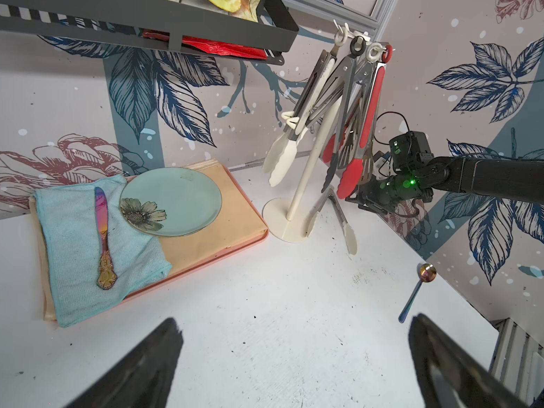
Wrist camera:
Distance from the fingertips to the rack @ <107, 15>: 33 cm.
Measured from the fingertips, the butter knife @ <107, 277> is 42 cm away.
